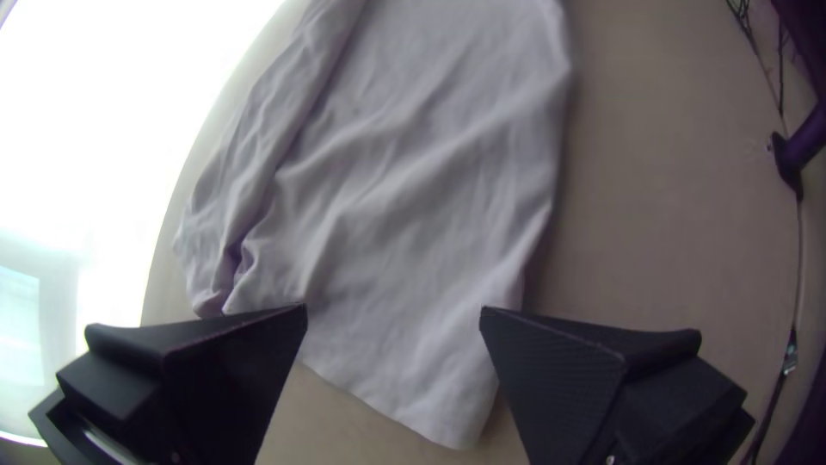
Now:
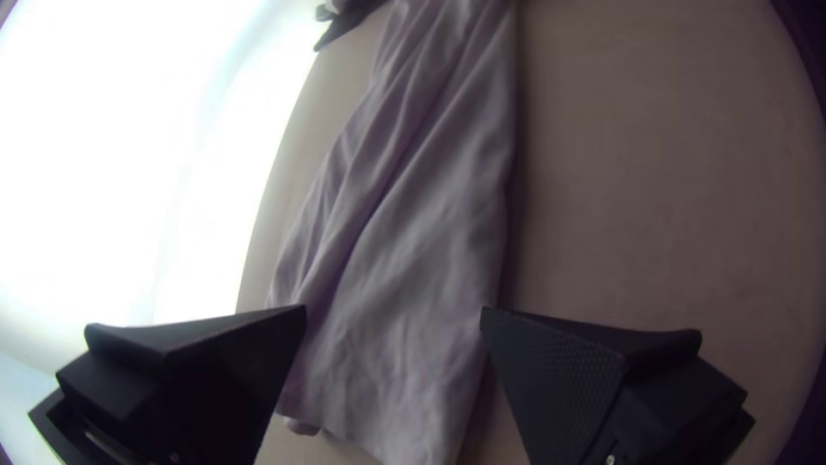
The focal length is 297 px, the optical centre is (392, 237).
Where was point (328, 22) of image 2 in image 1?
out of view
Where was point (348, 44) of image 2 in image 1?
out of view
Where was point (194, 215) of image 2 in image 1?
[152, 108]
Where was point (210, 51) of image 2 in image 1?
out of view
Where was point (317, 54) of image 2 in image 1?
out of view
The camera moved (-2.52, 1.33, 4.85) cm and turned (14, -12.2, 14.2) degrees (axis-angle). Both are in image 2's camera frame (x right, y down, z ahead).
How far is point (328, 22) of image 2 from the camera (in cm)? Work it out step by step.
Match in image 1: out of view, so can't triangulate
Depth by eye ≈ 56.2 cm
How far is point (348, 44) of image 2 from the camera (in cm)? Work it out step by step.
Match in image 1: out of view, so can't triangulate
Depth by eye ≈ 42.3 cm
